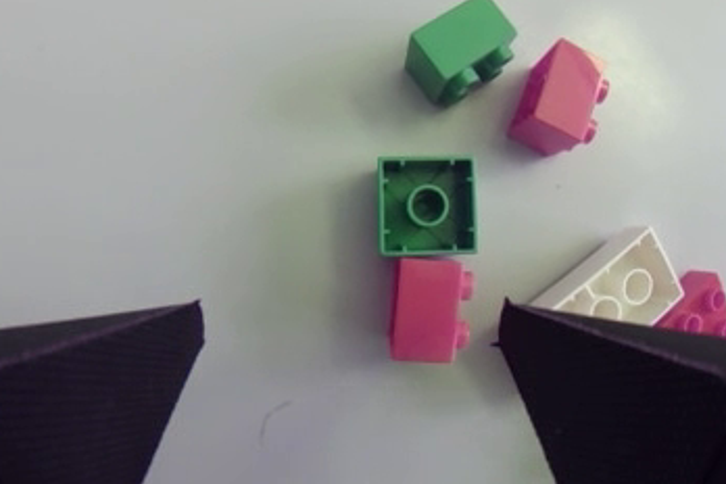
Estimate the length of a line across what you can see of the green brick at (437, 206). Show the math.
Physical size: about 3.1 cm
Endpoints: (378, 206), (474, 206)
Apparent size = 474 - 378 = 96 px
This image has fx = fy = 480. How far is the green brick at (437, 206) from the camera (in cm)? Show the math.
Depth = focal length * physical size / apparent size = 480 * 3.1 / 96 = 15.5 cm
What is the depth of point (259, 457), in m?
0.165
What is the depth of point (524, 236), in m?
0.166
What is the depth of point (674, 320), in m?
0.142
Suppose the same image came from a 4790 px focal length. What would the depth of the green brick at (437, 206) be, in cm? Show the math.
Depth = focal length * physical size / apparent size = 4790 * 3.1 / 96 = 154.7 cm
